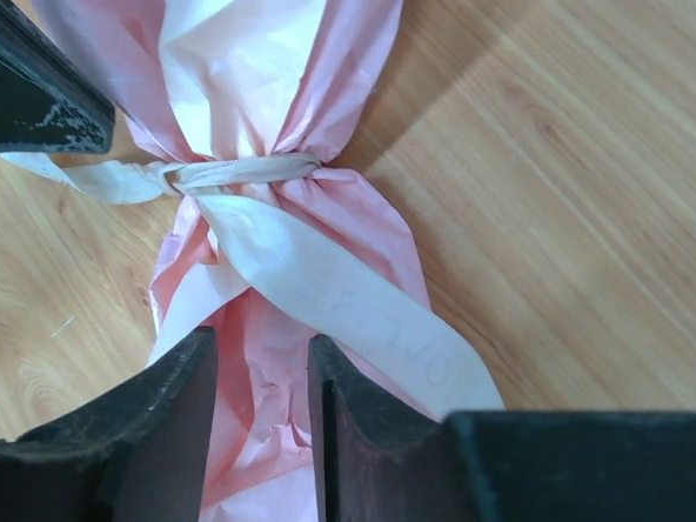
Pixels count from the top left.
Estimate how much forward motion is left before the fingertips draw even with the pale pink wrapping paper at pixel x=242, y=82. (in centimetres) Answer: About 6.2 centimetres.
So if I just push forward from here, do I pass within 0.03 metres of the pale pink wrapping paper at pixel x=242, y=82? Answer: no
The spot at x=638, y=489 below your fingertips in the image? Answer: Yes.
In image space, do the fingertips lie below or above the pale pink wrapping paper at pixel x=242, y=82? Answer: Below.
